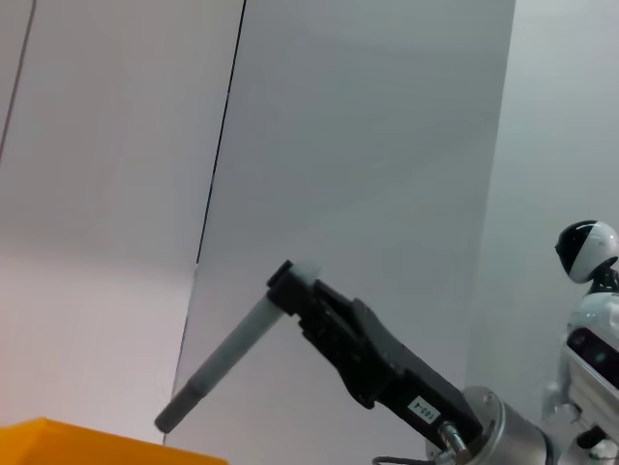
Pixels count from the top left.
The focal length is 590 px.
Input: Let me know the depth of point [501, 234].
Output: 2.49 m.
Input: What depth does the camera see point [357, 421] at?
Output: 0.82 m.
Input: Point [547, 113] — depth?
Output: 2.50 m.
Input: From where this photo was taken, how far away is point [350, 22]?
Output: 0.88 m.
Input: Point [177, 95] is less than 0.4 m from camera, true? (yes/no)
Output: No.
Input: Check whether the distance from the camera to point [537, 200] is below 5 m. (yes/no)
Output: Yes.
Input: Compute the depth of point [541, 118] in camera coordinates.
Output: 2.50 m.
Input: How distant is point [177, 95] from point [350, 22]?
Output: 0.29 m.
